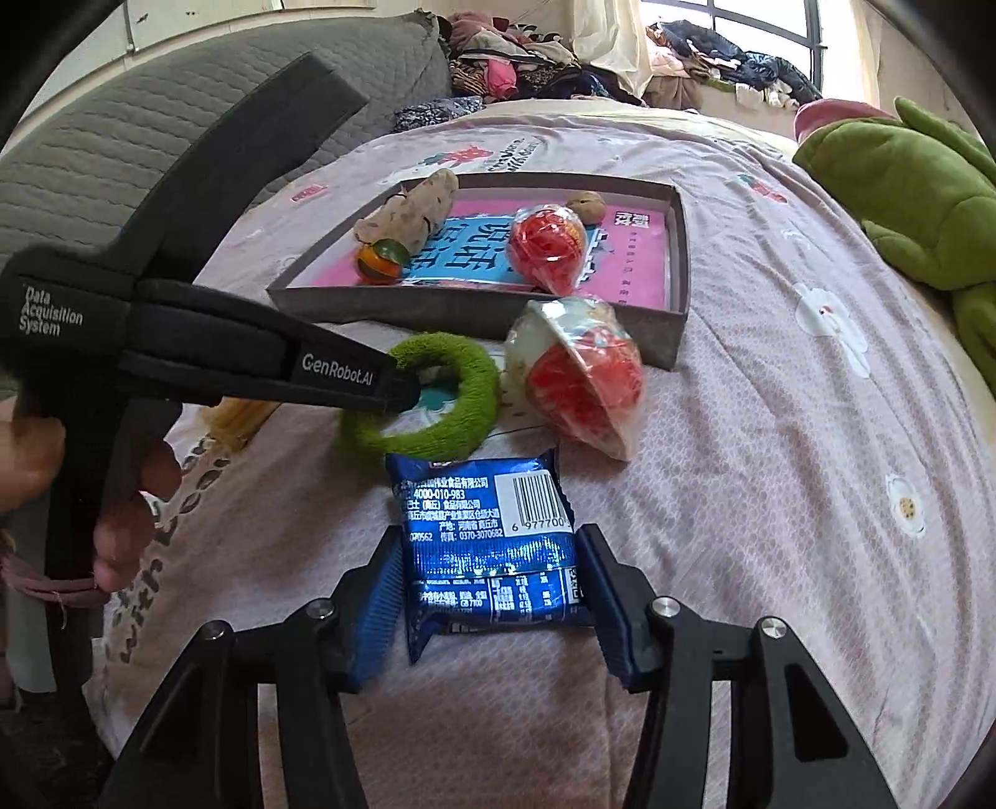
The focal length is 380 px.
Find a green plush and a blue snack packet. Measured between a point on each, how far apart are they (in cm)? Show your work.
Green plush: at (458, 434), depth ≈ 15.4 cm
Blue snack packet: at (489, 529), depth ≈ 10.9 cm
Difference in the image plane ≈ 3.1 cm
Depth difference = 15.4 − 10.9 = 4.5 cm
Total distance = √(difference in the image plane² + depth difference²) = √(3.1² + 4.5²) = 5.5 cm
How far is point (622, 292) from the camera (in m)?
0.222
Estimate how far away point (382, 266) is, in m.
0.248
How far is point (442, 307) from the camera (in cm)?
21.0
